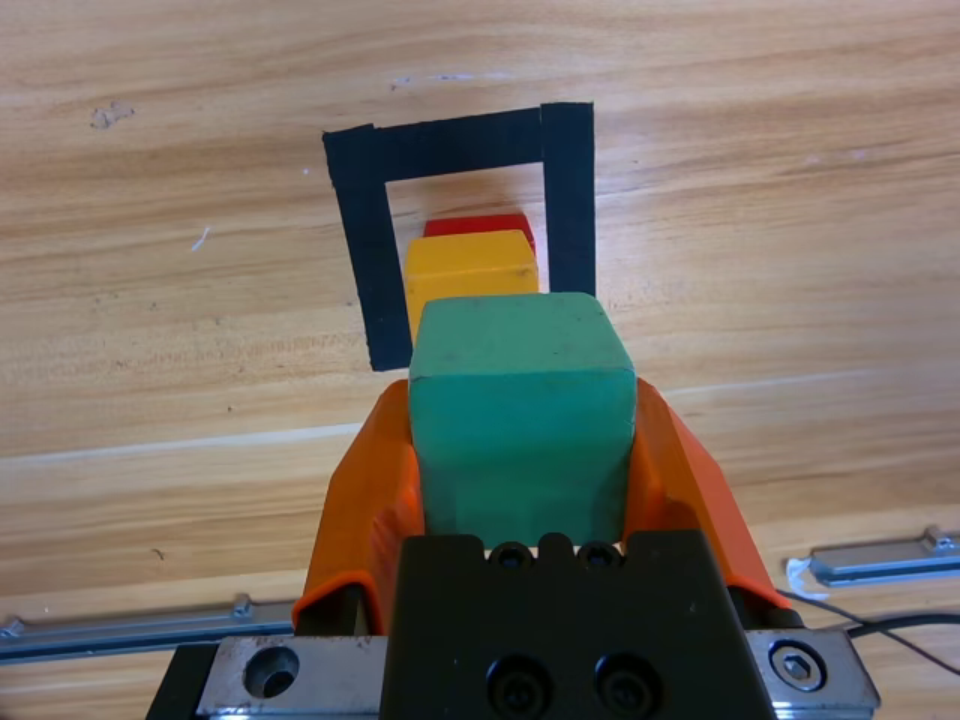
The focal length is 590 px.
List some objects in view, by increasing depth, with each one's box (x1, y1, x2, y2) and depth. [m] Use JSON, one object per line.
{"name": "yellow block", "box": [405, 230, 538, 342], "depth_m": 0.171}
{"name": "black tape square", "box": [322, 104, 596, 370], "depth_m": 0.227}
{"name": "red block", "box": [423, 213, 536, 256], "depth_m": 0.236}
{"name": "metal rail", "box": [810, 526, 960, 586], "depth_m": 0.319}
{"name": "metal rail", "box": [0, 594, 294, 664], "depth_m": 0.332}

